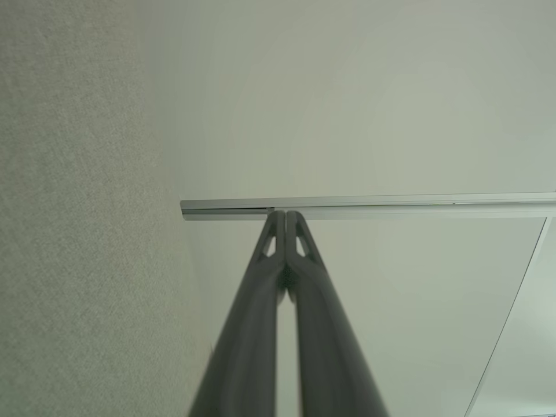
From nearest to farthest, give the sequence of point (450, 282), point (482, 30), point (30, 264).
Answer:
1. point (30, 264)
2. point (482, 30)
3. point (450, 282)

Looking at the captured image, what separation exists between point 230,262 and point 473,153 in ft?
2.367

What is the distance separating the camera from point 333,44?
587 mm

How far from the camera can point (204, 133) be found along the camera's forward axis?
0.690 meters

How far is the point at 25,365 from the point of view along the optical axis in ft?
0.558

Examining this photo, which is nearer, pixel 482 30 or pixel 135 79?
pixel 135 79

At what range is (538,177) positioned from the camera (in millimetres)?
684

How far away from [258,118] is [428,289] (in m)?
0.681

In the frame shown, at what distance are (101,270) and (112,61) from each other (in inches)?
7.63

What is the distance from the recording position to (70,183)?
8.23 inches

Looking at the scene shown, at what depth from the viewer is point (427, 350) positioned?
92.0cm

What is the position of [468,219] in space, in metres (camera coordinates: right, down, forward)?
(0.496, 0.030, 0.706)

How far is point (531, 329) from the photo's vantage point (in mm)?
835

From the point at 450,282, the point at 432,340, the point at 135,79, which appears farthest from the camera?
the point at 432,340

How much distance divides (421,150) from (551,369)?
37.94 inches

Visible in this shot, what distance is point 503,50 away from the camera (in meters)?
0.562

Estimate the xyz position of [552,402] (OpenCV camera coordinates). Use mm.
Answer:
(1062, 757, 994)

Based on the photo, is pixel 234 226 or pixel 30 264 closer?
pixel 30 264

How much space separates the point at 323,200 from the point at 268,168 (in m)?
0.170

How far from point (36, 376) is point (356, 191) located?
2.238 feet

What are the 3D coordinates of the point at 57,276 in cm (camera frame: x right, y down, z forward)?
(-14.9, 4.6, 19.6)

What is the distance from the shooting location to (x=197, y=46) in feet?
1.980
